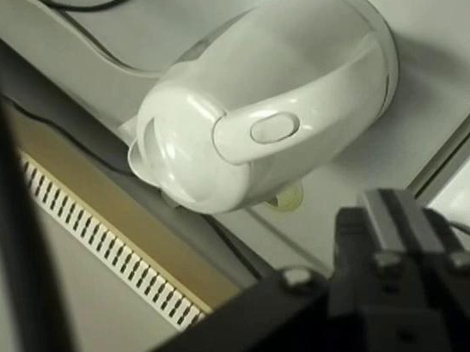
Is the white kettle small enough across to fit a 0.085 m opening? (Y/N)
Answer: N
